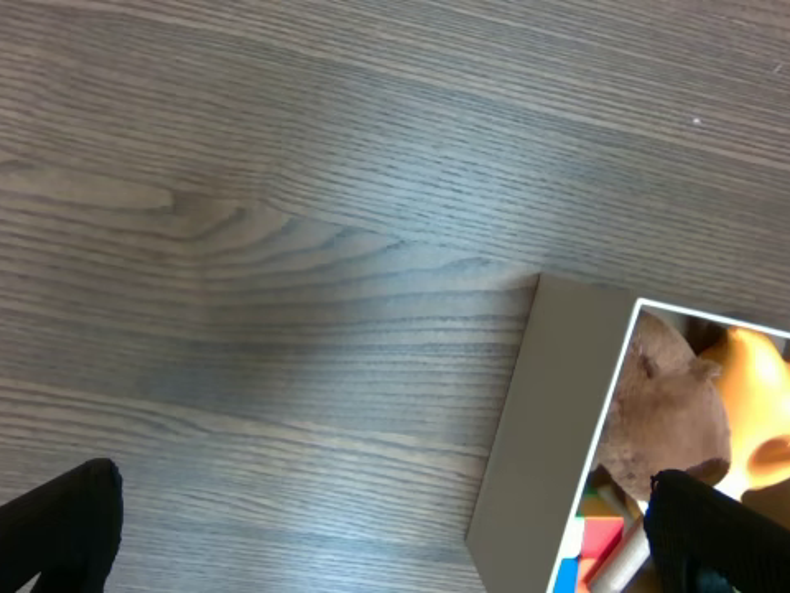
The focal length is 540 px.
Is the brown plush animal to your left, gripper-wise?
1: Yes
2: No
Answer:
2
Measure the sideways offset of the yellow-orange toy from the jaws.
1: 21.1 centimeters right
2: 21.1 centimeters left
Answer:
1
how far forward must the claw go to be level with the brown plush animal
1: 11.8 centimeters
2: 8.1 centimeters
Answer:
1
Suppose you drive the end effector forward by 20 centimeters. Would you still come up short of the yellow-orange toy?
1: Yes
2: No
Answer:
2
